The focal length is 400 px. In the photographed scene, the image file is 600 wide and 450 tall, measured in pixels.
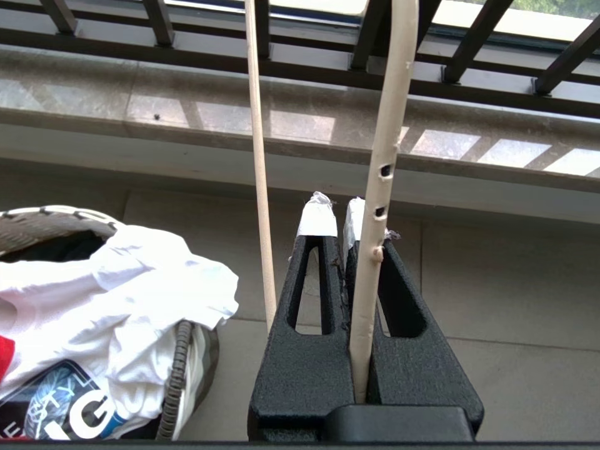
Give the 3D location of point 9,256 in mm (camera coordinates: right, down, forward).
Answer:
(-339, 37, 476)

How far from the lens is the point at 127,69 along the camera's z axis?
1.854 feet

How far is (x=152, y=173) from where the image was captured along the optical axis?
0.729 m

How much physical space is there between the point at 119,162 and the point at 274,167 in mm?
270

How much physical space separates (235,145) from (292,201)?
223 mm

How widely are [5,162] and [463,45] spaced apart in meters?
0.772

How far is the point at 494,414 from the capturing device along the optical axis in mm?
717

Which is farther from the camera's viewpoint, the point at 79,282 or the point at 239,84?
the point at 239,84

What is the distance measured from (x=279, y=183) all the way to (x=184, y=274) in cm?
33.6

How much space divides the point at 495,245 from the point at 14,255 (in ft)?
2.585

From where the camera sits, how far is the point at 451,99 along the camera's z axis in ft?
1.772

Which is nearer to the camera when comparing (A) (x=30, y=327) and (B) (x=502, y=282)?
(A) (x=30, y=327)

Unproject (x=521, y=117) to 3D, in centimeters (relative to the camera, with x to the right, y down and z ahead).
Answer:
(31.6, -15.4, 57.5)

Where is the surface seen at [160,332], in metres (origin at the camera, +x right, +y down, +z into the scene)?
(-0.129, 0.100, 0.379)

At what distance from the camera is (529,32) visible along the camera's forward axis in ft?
1.711

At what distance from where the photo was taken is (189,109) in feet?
1.823

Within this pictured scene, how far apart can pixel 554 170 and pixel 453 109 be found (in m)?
0.163

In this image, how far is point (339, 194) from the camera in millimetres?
739

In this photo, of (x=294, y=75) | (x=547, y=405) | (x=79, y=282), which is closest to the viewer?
(x=79, y=282)

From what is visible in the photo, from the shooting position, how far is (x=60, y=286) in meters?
0.412

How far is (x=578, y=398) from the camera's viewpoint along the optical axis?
2.373ft

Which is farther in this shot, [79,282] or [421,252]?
[421,252]

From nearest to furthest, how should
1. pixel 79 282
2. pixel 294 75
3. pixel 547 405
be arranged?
pixel 79 282 < pixel 294 75 < pixel 547 405
